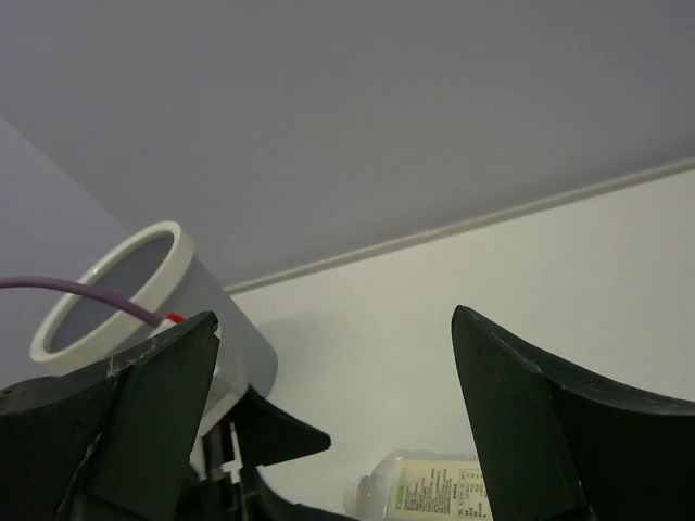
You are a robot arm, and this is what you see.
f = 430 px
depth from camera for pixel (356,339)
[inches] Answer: Looks like 25.7 inches.
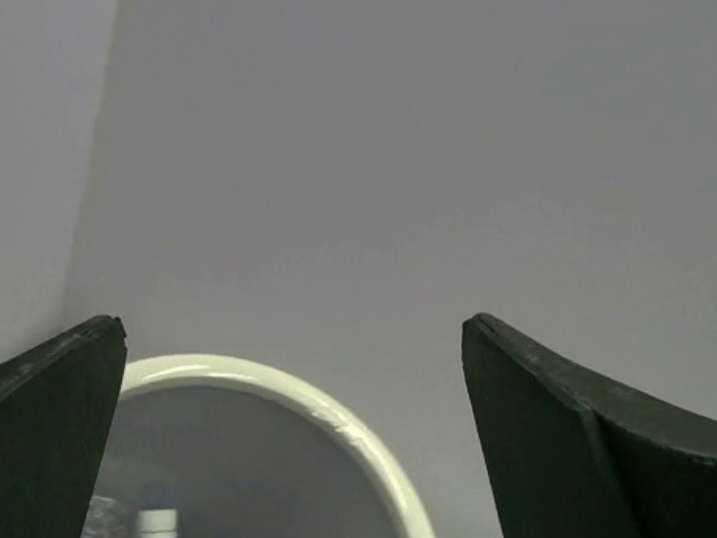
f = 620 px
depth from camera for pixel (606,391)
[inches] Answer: Looks like 3.8 inches.
